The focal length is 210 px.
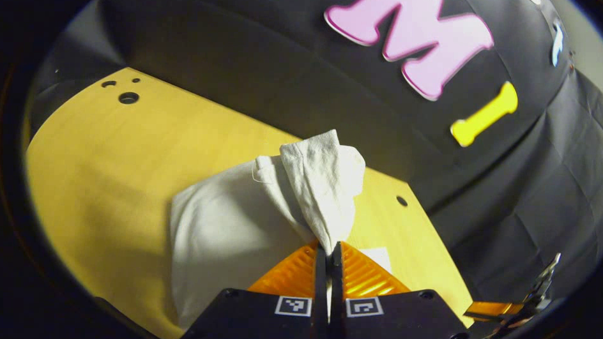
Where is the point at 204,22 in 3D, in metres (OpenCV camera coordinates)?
(-0.190, -0.286, 0.241)

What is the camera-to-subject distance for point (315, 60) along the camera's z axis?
1.050ft

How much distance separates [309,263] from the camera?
0.098 m

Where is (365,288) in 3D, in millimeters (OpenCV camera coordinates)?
(26, 61, 73)

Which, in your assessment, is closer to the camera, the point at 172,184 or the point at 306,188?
the point at 306,188

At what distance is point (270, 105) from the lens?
42.0 cm

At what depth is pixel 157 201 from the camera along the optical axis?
0.219 metres

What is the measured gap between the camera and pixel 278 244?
145 millimetres

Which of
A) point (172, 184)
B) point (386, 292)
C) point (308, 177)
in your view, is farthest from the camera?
point (172, 184)

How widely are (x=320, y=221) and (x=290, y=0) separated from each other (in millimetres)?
352

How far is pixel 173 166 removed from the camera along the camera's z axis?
270mm

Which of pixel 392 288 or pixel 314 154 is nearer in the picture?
pixel 392 288

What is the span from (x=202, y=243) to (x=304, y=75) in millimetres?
348

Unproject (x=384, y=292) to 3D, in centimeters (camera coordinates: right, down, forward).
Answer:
(3.3, 6.2, 6.9)

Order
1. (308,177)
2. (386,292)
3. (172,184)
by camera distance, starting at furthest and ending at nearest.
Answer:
(172,184) → (308,177) → (386,292)

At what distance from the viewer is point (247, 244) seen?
0.148 meters

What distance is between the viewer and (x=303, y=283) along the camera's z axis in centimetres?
7.9

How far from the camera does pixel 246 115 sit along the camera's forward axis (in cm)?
45.3

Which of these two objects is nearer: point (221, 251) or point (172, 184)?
point (221, 251)

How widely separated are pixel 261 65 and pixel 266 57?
0.82 inches

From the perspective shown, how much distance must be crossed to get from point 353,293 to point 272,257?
0.086 m

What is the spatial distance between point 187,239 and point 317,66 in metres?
0.359

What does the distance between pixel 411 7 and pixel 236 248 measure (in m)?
0.460
